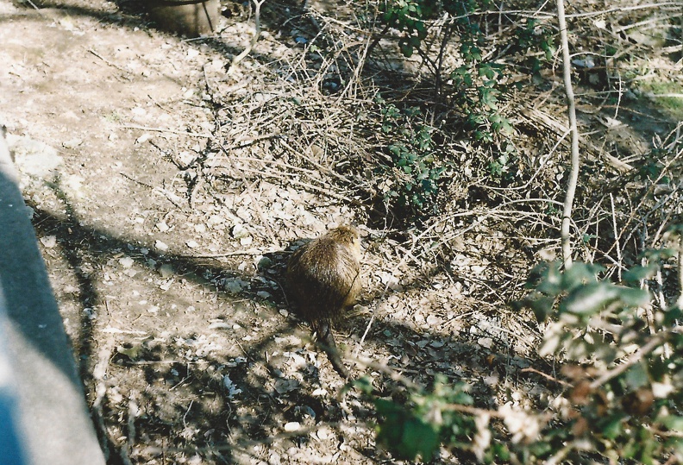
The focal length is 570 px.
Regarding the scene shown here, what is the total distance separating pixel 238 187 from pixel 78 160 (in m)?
1.25

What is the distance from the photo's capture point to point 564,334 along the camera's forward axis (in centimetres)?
153

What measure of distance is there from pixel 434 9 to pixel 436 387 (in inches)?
162

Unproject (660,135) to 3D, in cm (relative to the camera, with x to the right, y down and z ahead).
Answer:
(327, -100, 583)

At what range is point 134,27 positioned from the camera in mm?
6176

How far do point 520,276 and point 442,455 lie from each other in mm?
1636

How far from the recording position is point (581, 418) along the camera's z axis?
1.42m

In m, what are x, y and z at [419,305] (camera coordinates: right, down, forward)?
(0.58, 0.54, 4.20)

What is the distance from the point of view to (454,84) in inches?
199

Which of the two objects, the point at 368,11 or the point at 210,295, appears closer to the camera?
the point at 210,295

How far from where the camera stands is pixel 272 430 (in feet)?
10.2

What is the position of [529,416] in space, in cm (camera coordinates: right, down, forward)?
(52, 51, 158)

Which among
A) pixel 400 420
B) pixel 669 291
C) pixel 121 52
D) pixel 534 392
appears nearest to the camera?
pixel 400 420

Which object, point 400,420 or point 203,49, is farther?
point 203,49

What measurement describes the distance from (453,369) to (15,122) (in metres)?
3.91

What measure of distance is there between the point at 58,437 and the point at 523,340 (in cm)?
296

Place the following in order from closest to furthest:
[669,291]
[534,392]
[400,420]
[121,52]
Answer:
[400,420], [534,392], [669,291], [121,52]

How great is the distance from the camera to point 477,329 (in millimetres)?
4043

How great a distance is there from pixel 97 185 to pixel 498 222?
3250 millimetres

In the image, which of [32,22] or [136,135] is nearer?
[136,135]

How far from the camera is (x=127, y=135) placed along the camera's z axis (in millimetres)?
4863

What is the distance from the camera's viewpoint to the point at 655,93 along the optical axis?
6387 millimetres

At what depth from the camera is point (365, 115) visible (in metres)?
5.21
